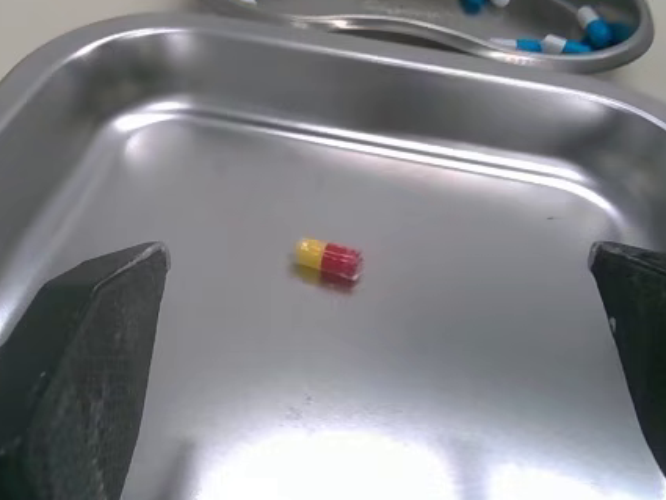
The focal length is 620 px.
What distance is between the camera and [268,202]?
0.596 ft

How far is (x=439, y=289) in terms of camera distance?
166mm

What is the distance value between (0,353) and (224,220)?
0.372 ft

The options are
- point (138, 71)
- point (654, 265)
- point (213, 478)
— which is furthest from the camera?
point (138, 71)

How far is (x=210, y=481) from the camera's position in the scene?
13.1 cm

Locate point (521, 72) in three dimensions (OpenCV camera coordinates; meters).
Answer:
(0.059, -0.056, 0.191)

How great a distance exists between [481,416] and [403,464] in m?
0.022

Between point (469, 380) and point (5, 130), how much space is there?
0.437ft

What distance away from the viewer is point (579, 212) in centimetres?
18.7

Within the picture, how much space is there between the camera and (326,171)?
0.191m

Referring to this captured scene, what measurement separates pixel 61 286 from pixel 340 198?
11.7cm

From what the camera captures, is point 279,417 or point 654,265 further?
point 279,417

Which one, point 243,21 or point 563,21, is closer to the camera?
point 243,21

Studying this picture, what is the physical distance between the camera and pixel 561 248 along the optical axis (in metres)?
0.178

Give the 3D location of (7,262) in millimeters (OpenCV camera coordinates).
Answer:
(-80, 3, 151)

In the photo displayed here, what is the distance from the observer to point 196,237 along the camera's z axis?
172 millimetres

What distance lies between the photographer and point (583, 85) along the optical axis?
0.189m

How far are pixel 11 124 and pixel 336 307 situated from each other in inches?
3.85

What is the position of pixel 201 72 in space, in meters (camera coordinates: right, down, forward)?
(-0.042, -0.057, 0.196)

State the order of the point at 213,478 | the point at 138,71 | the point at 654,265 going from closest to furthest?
the point at 654,265, the point at 213,478, the point at 138,71

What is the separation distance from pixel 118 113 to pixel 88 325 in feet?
0.436

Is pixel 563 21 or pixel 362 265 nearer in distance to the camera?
pixel 362 265

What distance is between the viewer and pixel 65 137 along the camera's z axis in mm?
171
